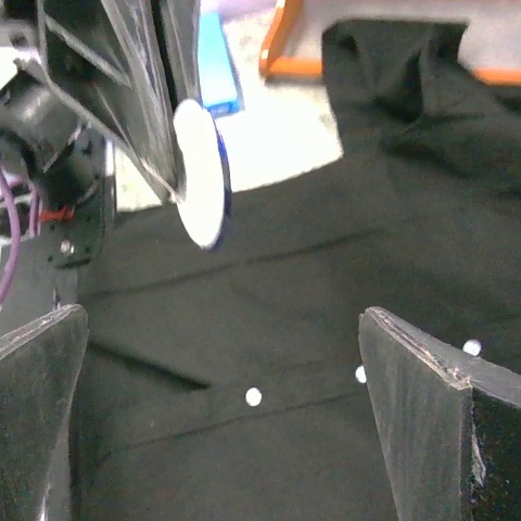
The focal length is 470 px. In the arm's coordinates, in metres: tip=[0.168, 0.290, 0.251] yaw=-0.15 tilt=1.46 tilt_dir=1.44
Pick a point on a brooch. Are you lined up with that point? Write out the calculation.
Brooch: pixel (201, 179)
Going straight down, the gripper lands at: (288, 461)
Gap right in the image ≈ 0.000 m
Gap up in the image ≈ 0.025 m
Image right, in the arm's axes = (cos(yaw), sin(yaw)) = (cos(-0.15), sin(-0.15)) = (0.989, -0.149)
Image up, in the arm's axes = (-sin(yaw), cos(yaw)) = (0.149, 0.989)
Move = gap right · image right + gap up · image up = 0.000 · (0.989, -0.149) + 0.025 · (0.149, 0.989) = (0.004, 0.025) m
New position = tip + move = (0.168, 0.290) + (0.004, 0.025) = (0.172, 0.315) m
Length of the move = √(0.004² + 0.025²) = 0.025 m
Lined up (within 0.02 m)? 0.025 ≥ 0.02, so no
